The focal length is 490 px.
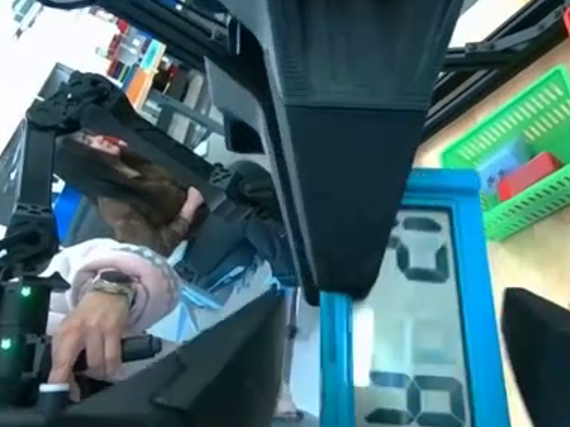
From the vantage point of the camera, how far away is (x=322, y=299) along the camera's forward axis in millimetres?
98

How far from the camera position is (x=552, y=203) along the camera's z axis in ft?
1.323

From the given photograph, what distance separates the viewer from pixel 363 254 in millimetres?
94

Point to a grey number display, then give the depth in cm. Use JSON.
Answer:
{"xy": [420, 337], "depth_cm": 9.5}

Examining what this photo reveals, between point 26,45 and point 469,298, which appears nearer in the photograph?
point 469,298

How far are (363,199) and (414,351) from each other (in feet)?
0.106

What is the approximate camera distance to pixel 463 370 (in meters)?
0.093

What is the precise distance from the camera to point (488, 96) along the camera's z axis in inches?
22.27

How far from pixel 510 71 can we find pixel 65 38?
503.8cm

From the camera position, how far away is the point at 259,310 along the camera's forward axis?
0.094 meters

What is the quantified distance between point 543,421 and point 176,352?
0.214ft

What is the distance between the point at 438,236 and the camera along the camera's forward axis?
0.341 feet

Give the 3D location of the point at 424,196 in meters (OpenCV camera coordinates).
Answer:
(0.032, -0.004, 0.108)

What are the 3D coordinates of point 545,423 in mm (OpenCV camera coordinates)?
(47, 38, 81)

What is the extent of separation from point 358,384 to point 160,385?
4.2 centimetres

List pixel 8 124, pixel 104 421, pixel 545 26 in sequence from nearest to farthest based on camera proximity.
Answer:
pixel 104 421, pixel 545 26, pixel 8 124

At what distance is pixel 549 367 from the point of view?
7.9 cm

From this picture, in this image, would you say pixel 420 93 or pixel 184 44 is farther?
pixel 184 44
